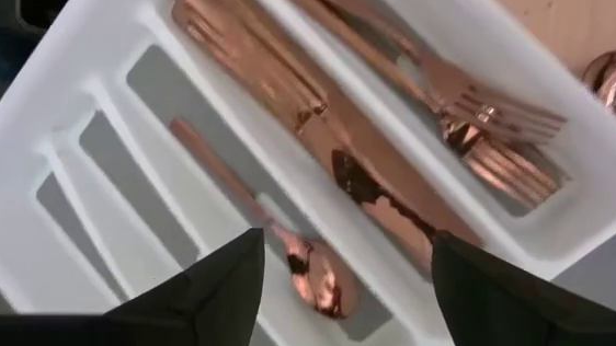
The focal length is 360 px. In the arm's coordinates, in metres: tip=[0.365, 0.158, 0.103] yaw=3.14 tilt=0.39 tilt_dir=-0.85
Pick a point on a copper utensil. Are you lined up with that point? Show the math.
Copper utensil: pixel (456, 95)
Where the gripper would land: (376, 202)
Gap right in the picture: about 0.040 m
Gap up in the picture: about 0.057 m
Picture right, in the arm's axes = (cos(yaw), sin(yaw)) = (cos(3.14), sin(3.14)) = (-1.000, 0.002)
Picture up, in the arm's axes = (-sin(yaw), cos(yaw)) = (-0.002, -1.000)
Move = gap right * picture right + gap up * picture up = 0.040 * (-1.000, 0.002) + 0.057 * (-0.002, -1.000) = (-0.040, -0.057) m
Goal = tip + move = (0.365, 0.158) + (-0.040, -0.057) = (0.325, 0.101) m
Length of the move = sqrt((-0.040)^2 + (-0.057)^2) = 0.070 m
Lined up (within 0.02 m)? 0.070 >= 0.02, so no
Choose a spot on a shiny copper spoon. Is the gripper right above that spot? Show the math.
Shiny copper spoon: pixel (321, 275)
Where the gripper would land: (376, 202)
Gap right in the picture: about -0.031 m
Gap up in the picture: about -0.043 m
Picture right, in the arm's axes = (cos(yaw), sin(yaw)) = (cos(3.14), sin(3.14)) = (-1.000, 0.002)
Picture up, in the arm's axes = (-sin(yaw), cos(yaw)) = (-0.002, -1.000)
Move = gap right * picture right + gap up * picture up = -0.031 * (-1.000, 0.002) + (-0.043) * (-0.002, -1.000) = (0.031, 0.043) m
Goal = tip + move = (0.365, 0.158) + (0.031, 0.043) = (0.396, 0.201) m
Length of the move = sqrt(0.031^2 + 0.043^2) = 0.053 m
Lined up (within 0.02 m)? 0.053 >= 0.02, so no
